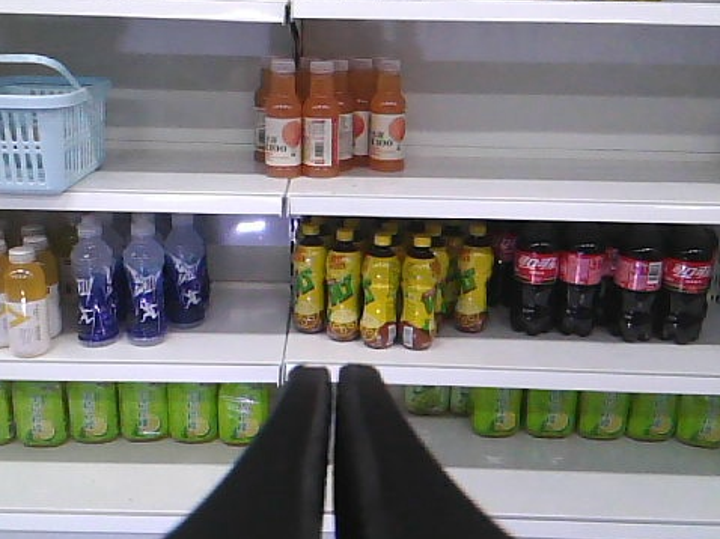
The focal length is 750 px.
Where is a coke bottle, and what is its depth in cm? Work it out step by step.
Location: (535, 264)
Edge pixels: (515, 277), (554, 280)
Span in pixels = √((554 - 515)² + (280 - 277)²) = 39 px
Physical span ≈ 5.9 cm
Distance = focal length · physical span / span in pixels = 750 · 5.9 / 39 = 113.5 cm
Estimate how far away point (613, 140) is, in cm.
130.1
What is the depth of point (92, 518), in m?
1.277
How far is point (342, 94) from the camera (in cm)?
108.2
